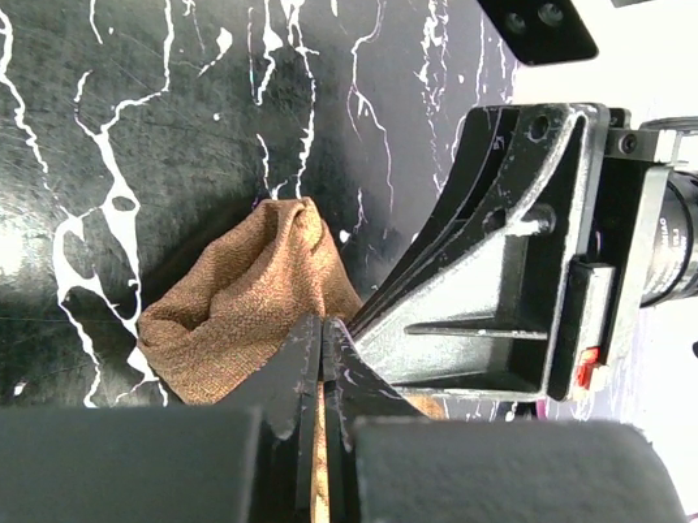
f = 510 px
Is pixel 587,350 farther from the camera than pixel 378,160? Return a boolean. false
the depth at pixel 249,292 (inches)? 6 inches
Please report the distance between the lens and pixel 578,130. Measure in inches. 6 inches
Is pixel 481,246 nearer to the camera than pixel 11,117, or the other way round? pixel 11,117
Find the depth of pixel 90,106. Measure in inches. 5 inches
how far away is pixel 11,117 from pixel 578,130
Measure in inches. 6 inches
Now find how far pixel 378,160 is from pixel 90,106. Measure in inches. 5 inches
